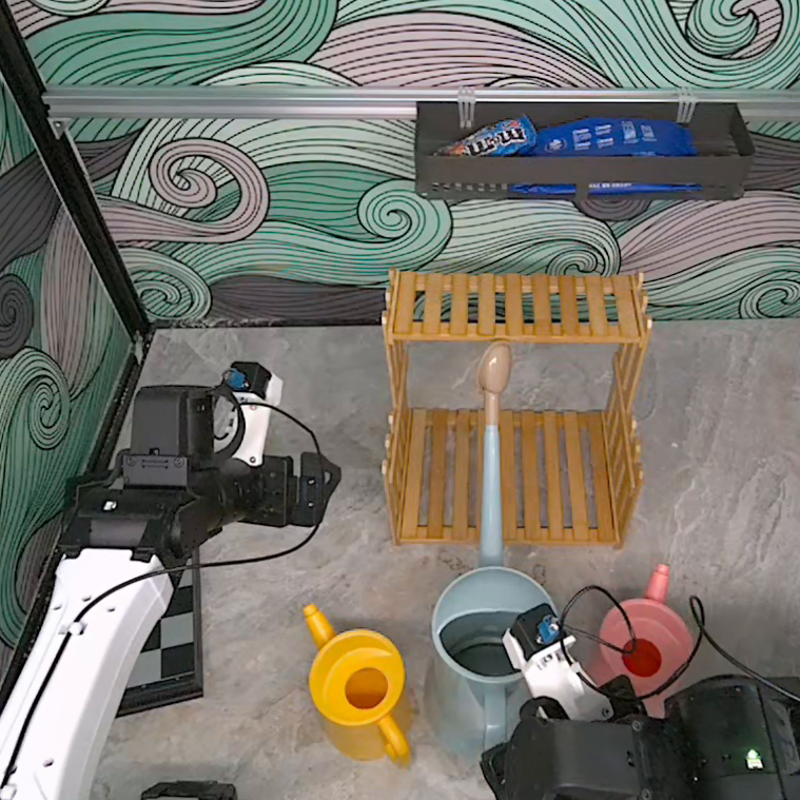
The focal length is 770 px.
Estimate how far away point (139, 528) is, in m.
0.525
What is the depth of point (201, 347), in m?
1.211
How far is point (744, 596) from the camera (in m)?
0.938
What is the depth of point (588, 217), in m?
1.140
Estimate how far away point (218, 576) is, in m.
0.957
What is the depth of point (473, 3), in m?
0.894
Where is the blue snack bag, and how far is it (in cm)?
(579, 135), 94.1 cm
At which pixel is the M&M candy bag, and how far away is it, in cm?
(514, 137), 93.4 cm
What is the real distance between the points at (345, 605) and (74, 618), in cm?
49.1
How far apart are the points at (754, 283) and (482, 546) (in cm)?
66.9
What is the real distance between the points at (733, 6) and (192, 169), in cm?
72.9
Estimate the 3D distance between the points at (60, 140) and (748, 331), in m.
1.040
